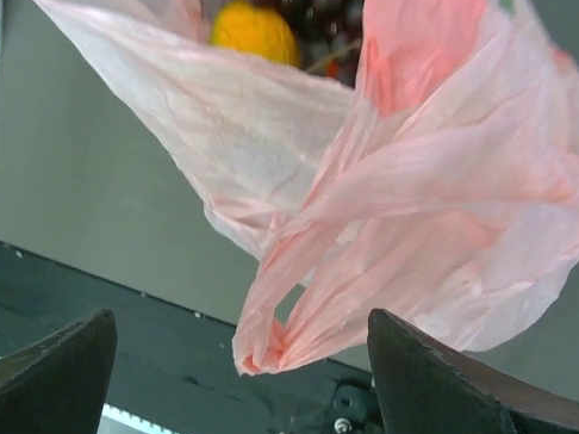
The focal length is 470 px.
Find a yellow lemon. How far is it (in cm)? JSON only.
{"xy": [246, 29], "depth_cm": 29.4}
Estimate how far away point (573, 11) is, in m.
0.29
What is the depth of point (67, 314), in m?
0.44
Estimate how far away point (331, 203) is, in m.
0.19
